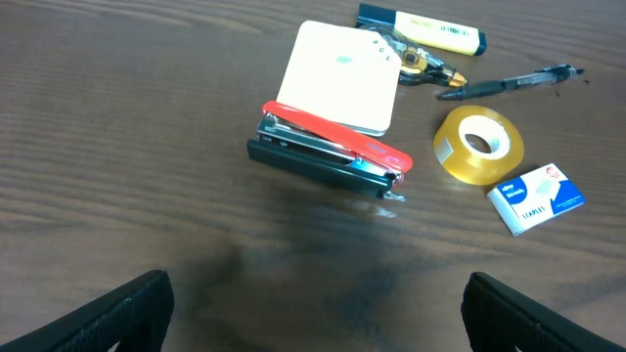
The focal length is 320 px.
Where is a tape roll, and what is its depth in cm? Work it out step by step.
Position in the image: (479, 167)
Edge pixels: (443, 122), (512, 168)
Size in the image = √((512 - 443)² + (168 - 122)²) = 83 px
True size ≈ 5.3 cm
Depth = focal length × true size / size in the image = 320 × 5.3 / 83 = 20.4 cm
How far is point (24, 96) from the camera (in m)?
0.218
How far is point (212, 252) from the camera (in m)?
0.179
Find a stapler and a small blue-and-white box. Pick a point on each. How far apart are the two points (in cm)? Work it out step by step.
Stapler: at (303, 143), depth ≈ 19.8 cm
Small blue-and-white box: at (531, 198), depth ≈ 19.7 cm
Gap in the image plane ≈ 14.7 cm
Depth gap = 19.8 - 19.7 = 0.1 cm
Straight-line distance = √(gap in the image plane² + depth gap²) = √(14.7² + 0.1²) = 14.7 cm
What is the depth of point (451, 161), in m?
0.212
